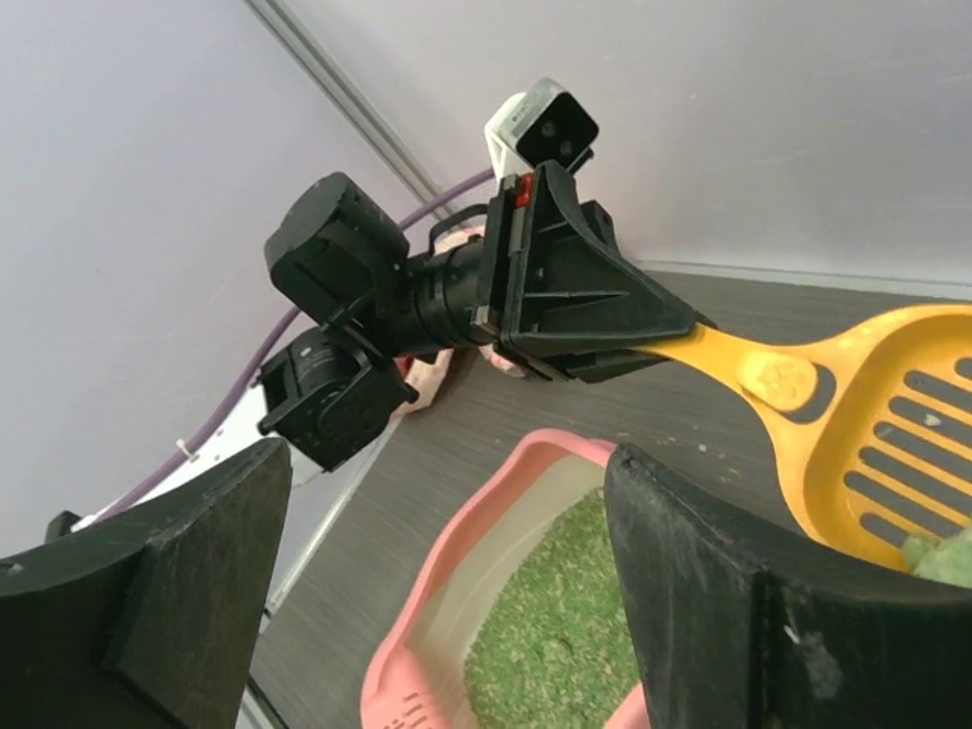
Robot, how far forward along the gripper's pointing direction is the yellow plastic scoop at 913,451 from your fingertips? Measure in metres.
0.046
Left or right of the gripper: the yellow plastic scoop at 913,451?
right
